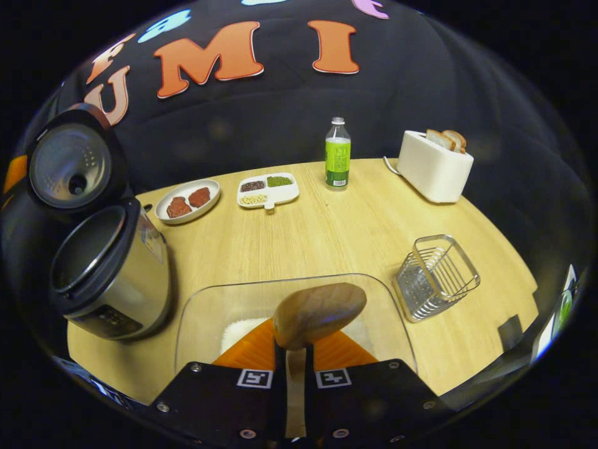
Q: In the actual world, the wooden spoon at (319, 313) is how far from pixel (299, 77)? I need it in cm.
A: Around 71.0 centimetres, point to point.
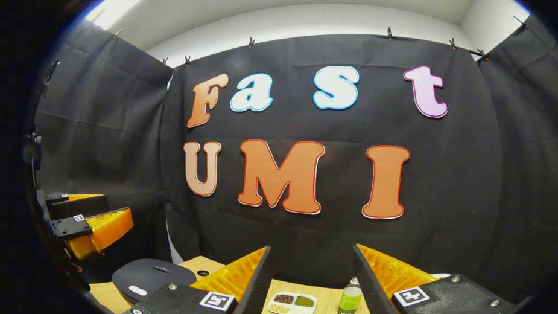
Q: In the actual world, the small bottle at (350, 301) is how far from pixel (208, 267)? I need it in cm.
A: Around 69.6 centimetres, point to point.
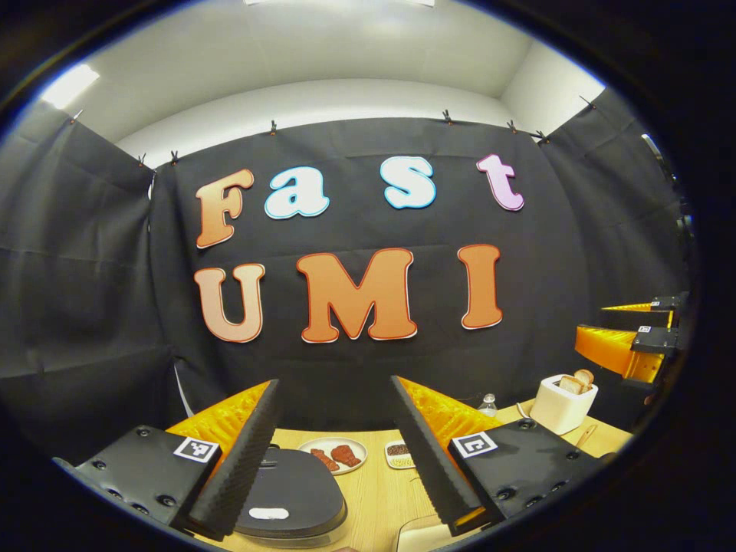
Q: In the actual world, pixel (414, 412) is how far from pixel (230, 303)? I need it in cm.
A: Around 81.9 centimetres, point to point.
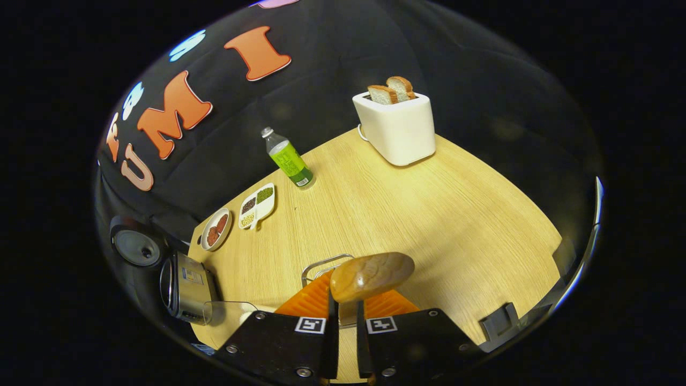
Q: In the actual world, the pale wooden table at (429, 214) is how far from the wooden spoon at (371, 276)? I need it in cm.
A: Around 23.2 centimetres, point to point.
